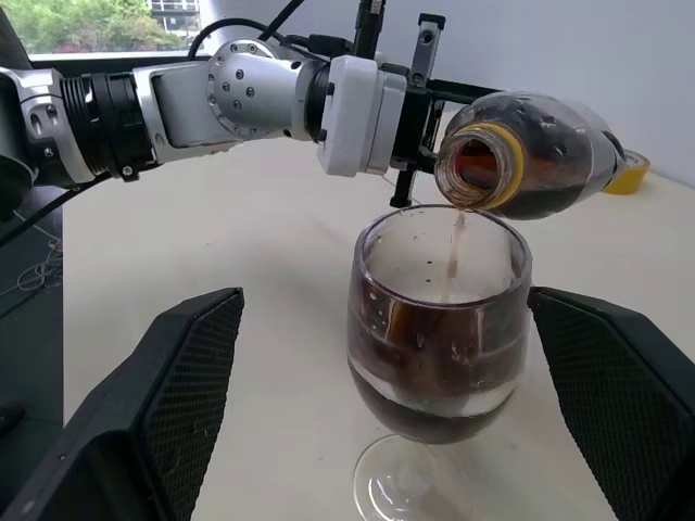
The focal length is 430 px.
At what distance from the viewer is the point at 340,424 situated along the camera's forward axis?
0.921 ft

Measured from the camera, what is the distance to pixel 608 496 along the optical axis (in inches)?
2.92

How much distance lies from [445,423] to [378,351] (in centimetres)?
4.0

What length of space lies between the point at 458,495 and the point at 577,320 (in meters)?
0.207

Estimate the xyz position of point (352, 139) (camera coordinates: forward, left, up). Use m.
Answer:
(0.181, -0.004, 0.051)

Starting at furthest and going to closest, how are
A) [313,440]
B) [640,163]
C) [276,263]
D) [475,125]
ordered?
[640,163], [276,263], [313,440], [475,125]

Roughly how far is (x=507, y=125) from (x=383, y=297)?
0.076m

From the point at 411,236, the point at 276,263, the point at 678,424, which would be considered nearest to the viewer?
the point at 678,424

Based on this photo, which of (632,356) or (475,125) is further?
(475,125)

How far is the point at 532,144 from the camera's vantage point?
151 mm

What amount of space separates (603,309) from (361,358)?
10.8cm

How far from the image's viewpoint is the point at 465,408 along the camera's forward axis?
16.2 centimetres

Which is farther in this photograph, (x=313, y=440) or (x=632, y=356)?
(x=313, y=440)

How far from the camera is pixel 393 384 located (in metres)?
0.163

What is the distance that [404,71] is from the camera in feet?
0.716

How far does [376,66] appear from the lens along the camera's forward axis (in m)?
0.173

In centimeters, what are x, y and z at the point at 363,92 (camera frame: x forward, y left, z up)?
(17.4, -0.9, 6.8)

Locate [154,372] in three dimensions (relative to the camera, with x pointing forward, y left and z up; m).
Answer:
(0.063, 0.028, -0.017)

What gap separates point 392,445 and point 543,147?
0.200 m

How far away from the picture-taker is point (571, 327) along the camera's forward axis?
0.085 m

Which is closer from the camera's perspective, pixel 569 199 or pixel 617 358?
pixel 617 358

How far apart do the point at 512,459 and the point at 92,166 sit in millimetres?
318

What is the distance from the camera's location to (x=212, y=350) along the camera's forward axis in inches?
3.18
